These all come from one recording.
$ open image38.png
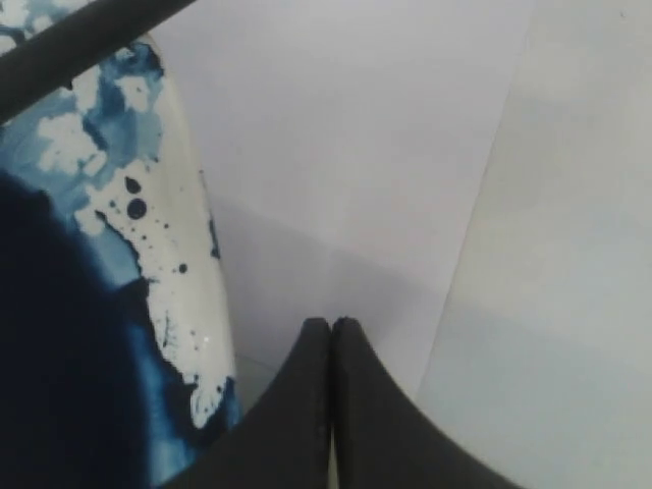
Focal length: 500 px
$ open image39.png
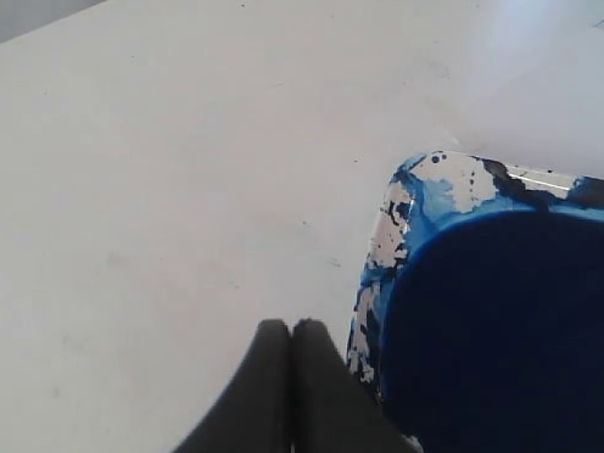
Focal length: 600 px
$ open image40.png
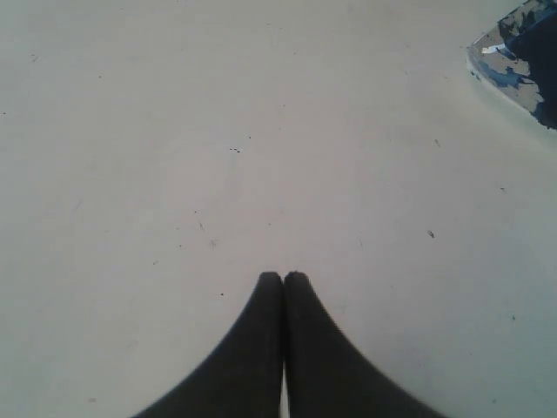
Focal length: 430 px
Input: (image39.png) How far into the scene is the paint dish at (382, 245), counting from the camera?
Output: 308 mm
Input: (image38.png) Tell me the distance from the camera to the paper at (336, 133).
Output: 153 mm
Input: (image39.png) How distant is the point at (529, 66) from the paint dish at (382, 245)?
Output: 196 mm
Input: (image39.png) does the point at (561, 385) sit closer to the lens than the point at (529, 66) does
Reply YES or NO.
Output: YES
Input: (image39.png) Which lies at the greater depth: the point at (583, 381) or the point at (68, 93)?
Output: The point at (68, 93)
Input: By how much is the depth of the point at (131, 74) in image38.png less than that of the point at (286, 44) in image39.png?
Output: 313 mm
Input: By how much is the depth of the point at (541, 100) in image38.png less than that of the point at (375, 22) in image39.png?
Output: 277 mm
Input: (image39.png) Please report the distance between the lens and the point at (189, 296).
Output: 311 mm
